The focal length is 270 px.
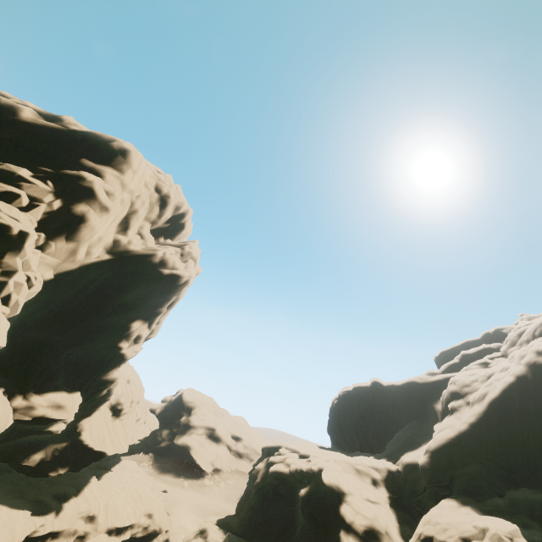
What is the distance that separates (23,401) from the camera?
25938 millimetres

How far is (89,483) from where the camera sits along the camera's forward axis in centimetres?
3600

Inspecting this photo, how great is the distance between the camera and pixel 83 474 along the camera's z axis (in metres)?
37.5

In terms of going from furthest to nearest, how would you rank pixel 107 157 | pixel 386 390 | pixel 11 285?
pixel 386 390 → pixel 107 157 → pixel 11 285

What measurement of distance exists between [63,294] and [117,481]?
3498 cm

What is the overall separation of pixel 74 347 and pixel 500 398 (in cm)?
4671

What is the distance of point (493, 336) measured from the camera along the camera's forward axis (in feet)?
165

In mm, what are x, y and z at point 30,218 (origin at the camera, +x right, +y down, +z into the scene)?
(-16431, -3622, 18547)

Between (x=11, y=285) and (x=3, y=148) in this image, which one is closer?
(x=11, y=285)

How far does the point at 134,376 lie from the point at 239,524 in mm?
27639

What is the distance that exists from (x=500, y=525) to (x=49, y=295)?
3969cm

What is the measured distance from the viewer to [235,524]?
3716 centimetres

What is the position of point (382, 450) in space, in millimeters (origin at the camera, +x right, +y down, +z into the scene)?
(18415, 29618, 44812)

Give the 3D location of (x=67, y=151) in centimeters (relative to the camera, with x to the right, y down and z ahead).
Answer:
(-1705, -1003, 2269)

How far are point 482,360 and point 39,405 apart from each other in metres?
57.2

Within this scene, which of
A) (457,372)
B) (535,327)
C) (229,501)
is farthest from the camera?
(229,501)

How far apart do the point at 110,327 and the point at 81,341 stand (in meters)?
3.08

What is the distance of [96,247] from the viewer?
2575 centimetres

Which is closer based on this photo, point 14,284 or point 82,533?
point 14,284

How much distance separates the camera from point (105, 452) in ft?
114

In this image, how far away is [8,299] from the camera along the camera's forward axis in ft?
58.8

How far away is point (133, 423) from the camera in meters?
42.6

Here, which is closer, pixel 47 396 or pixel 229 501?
pixel 47 396
